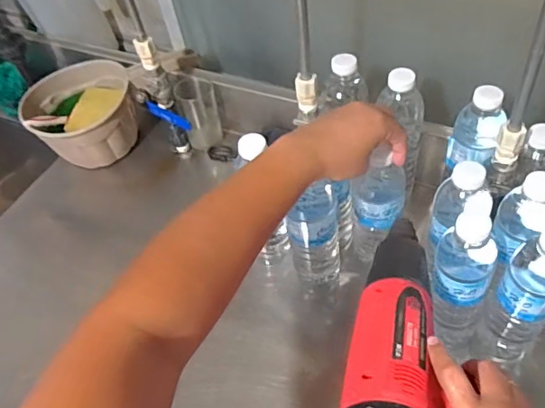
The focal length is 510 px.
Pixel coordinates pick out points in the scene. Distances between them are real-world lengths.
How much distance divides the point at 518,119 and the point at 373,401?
333 mm

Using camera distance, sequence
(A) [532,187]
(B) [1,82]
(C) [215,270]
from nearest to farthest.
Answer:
(C) [215,270], (A) [532,187], (B) [1,82]

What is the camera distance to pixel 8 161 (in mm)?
1390

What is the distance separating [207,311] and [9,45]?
74.0cm

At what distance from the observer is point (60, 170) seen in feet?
2.86

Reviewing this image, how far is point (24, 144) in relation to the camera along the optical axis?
1408 mm

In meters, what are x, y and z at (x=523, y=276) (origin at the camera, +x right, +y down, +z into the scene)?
(0.246, 0.072, 0.482)

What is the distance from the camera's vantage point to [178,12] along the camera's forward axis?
34.02 inches

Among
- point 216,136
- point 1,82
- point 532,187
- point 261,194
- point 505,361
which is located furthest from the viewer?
point 1,82

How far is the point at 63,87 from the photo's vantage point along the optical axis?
892 millimetres

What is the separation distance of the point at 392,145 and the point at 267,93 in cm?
36.4

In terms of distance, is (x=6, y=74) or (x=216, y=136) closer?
(x=216, y=136)

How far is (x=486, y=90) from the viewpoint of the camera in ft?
1.86

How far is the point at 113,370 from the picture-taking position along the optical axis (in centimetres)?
27.7

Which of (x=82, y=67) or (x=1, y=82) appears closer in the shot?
(x=82, y=67)

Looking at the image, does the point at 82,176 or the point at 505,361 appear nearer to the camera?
the point at 505,361

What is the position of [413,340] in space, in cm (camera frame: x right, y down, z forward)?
(11.4, 11.0, 39.5)

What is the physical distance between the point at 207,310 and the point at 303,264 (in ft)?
1.09

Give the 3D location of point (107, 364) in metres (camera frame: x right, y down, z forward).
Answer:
(-0.090, 0.089, 0.277)

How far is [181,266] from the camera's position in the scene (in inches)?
12.94

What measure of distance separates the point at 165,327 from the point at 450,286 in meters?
0.31

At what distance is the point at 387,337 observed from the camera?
1.306 ft

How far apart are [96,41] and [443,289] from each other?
81.1 centimetres
